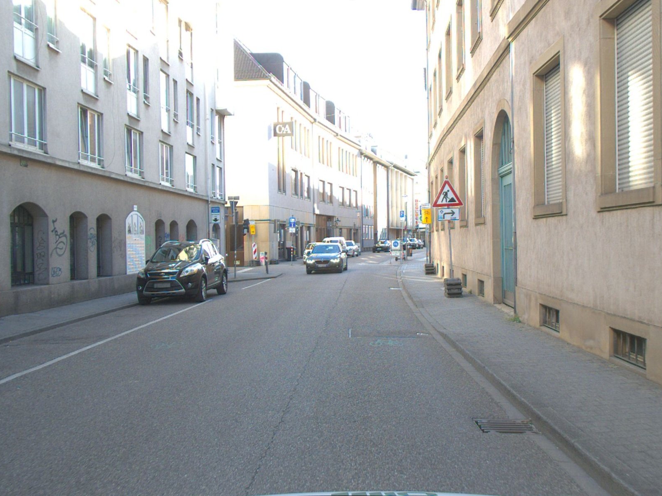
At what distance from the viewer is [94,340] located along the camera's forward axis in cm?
1156

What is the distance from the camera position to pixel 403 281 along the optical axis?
26070mm

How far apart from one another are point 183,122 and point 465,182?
13.4m

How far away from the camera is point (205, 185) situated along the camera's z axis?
31.6 meters

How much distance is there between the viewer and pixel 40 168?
1620 cm

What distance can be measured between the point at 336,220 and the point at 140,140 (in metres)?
47.4

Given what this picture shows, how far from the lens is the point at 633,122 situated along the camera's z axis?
7619 mm

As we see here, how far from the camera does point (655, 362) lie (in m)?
6.76

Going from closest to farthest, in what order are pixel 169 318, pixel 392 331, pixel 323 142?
pixel 392 331, pixel 169 318, pixel 323 142

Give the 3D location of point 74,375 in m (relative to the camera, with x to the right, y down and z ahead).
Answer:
(-3.19, 1.52, 8.41)

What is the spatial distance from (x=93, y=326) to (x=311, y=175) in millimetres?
48375

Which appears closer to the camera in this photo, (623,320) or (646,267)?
(646,267)

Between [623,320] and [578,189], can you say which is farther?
[578,189]

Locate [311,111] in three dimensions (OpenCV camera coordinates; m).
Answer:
(-1.81, -12.36, 63.51)

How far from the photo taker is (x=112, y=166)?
20514mm

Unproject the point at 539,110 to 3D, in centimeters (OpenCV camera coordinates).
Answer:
(339, -212, 1075)

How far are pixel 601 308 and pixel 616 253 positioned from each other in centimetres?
80

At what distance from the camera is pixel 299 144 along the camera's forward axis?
2234 inches

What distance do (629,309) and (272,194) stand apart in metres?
41.6

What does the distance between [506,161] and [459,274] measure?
692cm

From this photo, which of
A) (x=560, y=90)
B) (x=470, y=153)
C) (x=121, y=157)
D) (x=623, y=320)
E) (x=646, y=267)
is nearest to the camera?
(x=646, y=267)

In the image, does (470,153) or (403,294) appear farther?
(403,294)

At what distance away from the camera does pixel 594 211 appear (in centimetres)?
842
